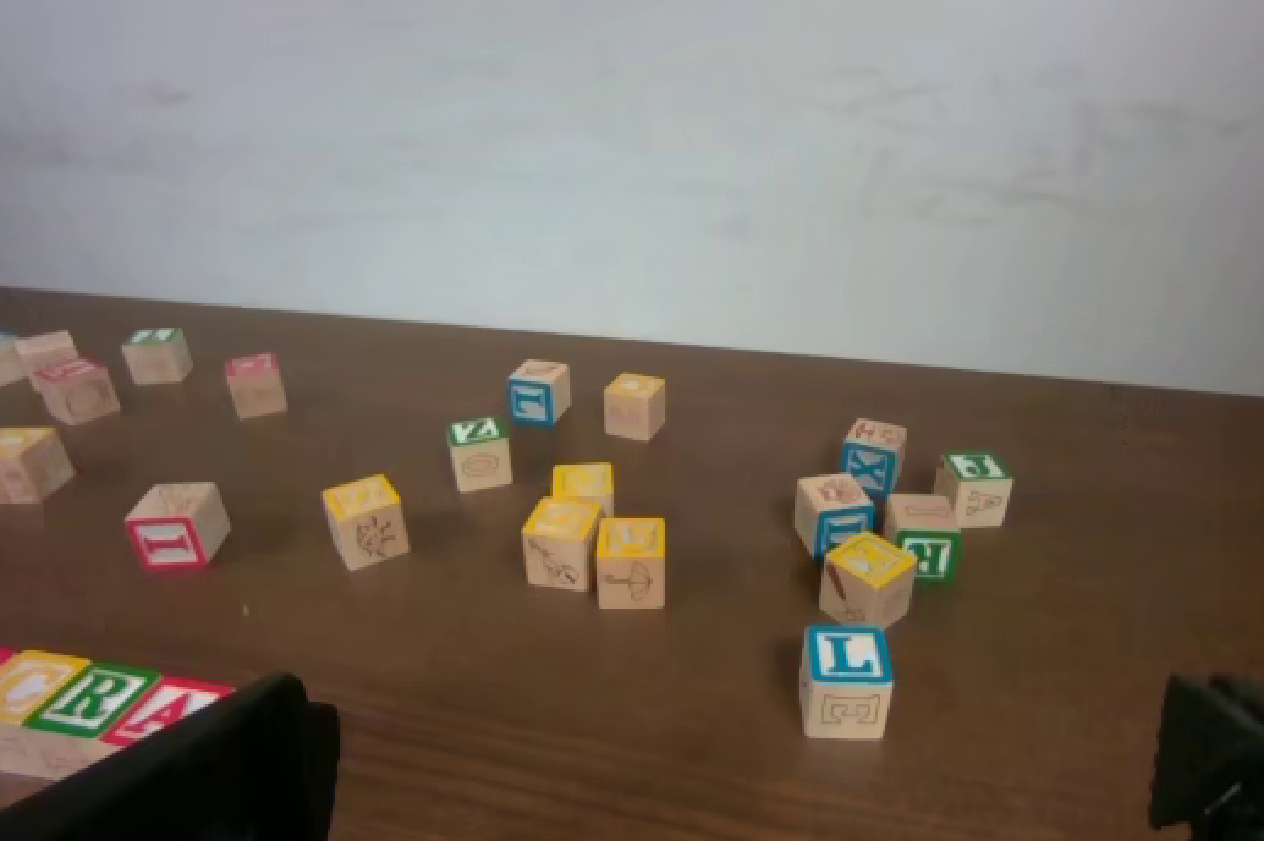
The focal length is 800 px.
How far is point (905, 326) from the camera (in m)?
0.607
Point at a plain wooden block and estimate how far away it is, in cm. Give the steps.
Location: (561, 524)
Endpoints: (552, 585), (563, 500)
Size in pixels = √((563 - 552)² + (585 - 500)²) = 86 px
Actual size ≈ 4.0 cm
Depth = focal length · actual size / size in pixels = 800 · 4.0 / 86 = 37.2 cm
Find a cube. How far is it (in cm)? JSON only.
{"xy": [18, 463], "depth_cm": 41.8}
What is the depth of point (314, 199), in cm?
64.1
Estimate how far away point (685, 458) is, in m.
0.491
